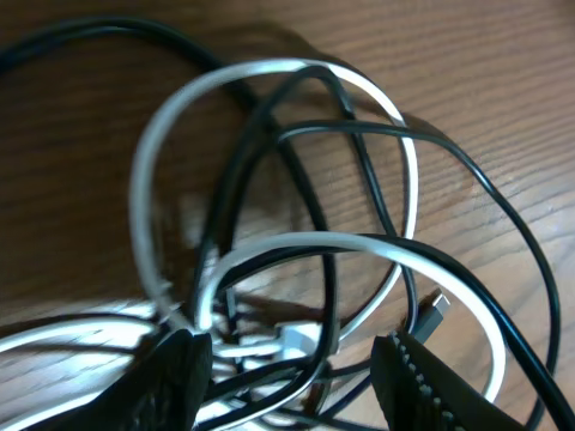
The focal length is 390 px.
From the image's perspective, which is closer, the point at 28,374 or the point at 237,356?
the point at 28,374

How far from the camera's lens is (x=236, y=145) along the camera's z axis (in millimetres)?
112

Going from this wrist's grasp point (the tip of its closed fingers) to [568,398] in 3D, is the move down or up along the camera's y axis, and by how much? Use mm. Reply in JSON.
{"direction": "down", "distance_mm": 86}

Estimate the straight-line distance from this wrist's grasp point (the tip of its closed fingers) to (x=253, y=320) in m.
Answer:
0.037

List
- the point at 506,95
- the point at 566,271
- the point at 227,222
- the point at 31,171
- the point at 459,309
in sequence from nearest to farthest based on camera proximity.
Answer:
the point at 31,171, the point at 227,222, the point at 506,95, the point at 459,309, the point at 566,271

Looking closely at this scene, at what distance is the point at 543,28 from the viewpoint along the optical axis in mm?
150

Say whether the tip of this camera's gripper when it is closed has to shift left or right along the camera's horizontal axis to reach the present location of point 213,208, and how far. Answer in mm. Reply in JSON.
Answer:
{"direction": "left", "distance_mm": 22}

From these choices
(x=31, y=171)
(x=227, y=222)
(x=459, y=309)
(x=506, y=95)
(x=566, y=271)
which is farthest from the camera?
(x=566, y=271)

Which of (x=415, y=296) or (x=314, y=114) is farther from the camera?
(x=415, y=296)

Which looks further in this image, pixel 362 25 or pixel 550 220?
pixel 550 220

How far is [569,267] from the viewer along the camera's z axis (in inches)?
8.13

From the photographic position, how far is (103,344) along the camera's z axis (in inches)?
4.37

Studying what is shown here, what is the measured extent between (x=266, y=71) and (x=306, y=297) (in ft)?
0.248

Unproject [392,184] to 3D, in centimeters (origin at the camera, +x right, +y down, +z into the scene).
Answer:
(3.8, -1.1, 13.9)

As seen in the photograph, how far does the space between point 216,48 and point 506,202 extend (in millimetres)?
136

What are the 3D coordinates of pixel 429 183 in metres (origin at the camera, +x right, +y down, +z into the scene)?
(0.054, -0.012, 0.147)

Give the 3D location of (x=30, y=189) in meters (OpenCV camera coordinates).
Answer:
(-0.061, -0.006, 0.093)

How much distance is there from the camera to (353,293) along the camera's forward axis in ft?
0.478

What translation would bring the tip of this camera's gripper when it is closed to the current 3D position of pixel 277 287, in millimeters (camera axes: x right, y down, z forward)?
(-4, -10, 35)

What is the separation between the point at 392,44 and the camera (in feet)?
0.406

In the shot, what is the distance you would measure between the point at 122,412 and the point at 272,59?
0.091 metres

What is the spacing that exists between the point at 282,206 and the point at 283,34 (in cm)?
5.0

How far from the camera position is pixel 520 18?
0.143 metres

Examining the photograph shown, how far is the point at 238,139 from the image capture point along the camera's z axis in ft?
0.365

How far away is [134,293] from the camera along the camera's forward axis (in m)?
0.111
